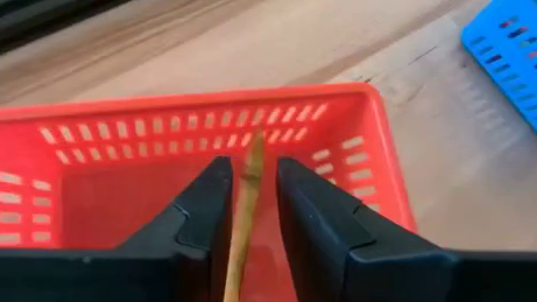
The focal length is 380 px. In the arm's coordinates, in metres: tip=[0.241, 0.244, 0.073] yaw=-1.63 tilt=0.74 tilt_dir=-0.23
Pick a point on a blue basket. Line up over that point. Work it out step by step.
Blue basket: pixel (536, 60)
Spot straight below the gripper: (220, 209)
Error right in the picture ≈ 0.165 m
Error up in the picture ≈ 0.075 m
Picture right, in the arm's axes = (cos(yaw), sin(yaw)) = (cos(-1.63), sin(-1.63)) = (-0.059, -0.998)
Picture up, in the arm's axes = (-sin(yaw), cos(yaw)) = (0.998, -0.059)
Move = error right × picture right + error up × picture up = 0.165 × (-0.059, -0.998) + 0.075 × (0.998, -0.059) = (0.065, -0.169) m
New position = tip + move = (0.241, 0.244) + (0.065, -0.169) = (0.306, 0.075) m
Length of the move = √(0.065² + (-0.169)²) = 0.181 m
Already lined up (within 0.02 m)? 0.181 ≥ 0.02, so no
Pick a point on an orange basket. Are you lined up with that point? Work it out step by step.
Orange basket: pixel (83, 166)
Spot straight below the gripper: (220, 209)
Error right in the picture ≈ -0.064 m
Error up in the picture ≈ 0.017 m
Picture right, in the arm's axes = (cos(yaw), sin(yaw)) = (cos(-1.63), sin(-1.63)) = (-0.059, -0.998)
Picture up, in the arm's axes = (-sin(yaw), cos(yaw)) = (0.998, -0.059)
Move = error right × picture right + error up × picture up = -0.064 × (-0.059, -0.998) + 0.017 × (0.998, -0.059) = (0.021, 0.063) m
New position = tip + move = (0.241, 0.244) + (0.021, 0.063) = (0.262, 0.307) m
Length of the move = √(0.021² + 0.063²) = 0.066 m
Lined up (within 0.02 m)? 0.066 ≥ 0.02, so no
